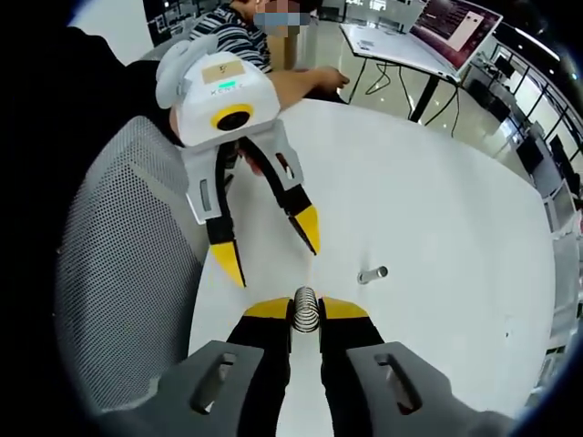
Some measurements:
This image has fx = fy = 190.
Question: Tell me the distance between the camera and pixel (169,99). Reply in plain English.
Answer: Judging by eye, pixel (169,99) is 8.4 centimeters from the camera.

Question: Say the depth of pixel (289,188). Reply in plain English.
Answer: Pixel (289,188) has a depth from the camera of 16.7 centimeters.

Question: From the camera, how far is pixel (213,290)? Reply in plain English.
Answer: The camera is separated from pixel (213,290) by 21.4 centimeters.

Question: what is distance of pixel (372,103) to the camera
Reply in plain English.
Answer: From where the picture was taken, pixel (372,103) is about 78.5 centimeters away.

Question: From where this photo was taken, how far away is pixel (221,260)? Reply in plain English.
Answer: Relative to the camera, pixel (221,260) sits at a depth of 15.1 centimeters.

Question: What's the z-distance of pixel (296,172) from the camera? Reply in plain English.
Answer: The camera is separated from pixel (296,172) by 16.9 centimeters.

Question: Is pixel (414,132) less than 50 centimeters out from the lens?
Answer: Yes.

